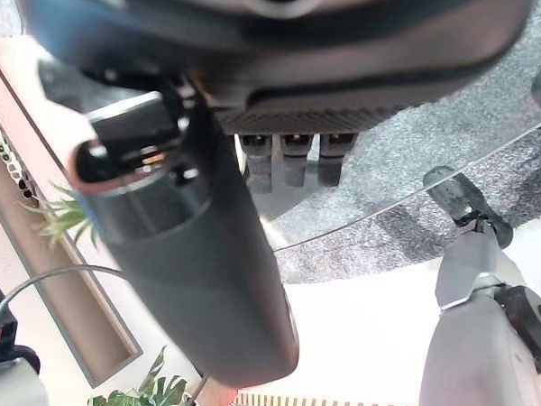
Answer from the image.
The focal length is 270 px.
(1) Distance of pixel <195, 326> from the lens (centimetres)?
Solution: 6.4 cm
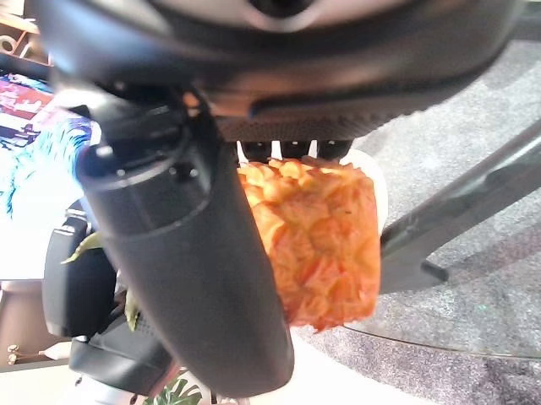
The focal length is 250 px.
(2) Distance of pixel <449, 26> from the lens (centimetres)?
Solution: 3.8 cm
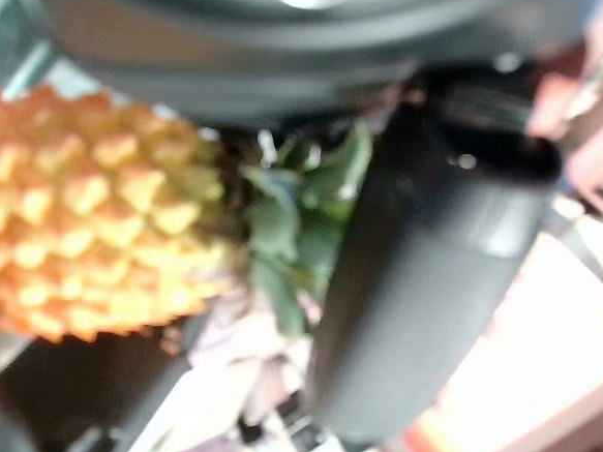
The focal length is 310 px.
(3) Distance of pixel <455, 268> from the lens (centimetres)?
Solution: 5.4 cm
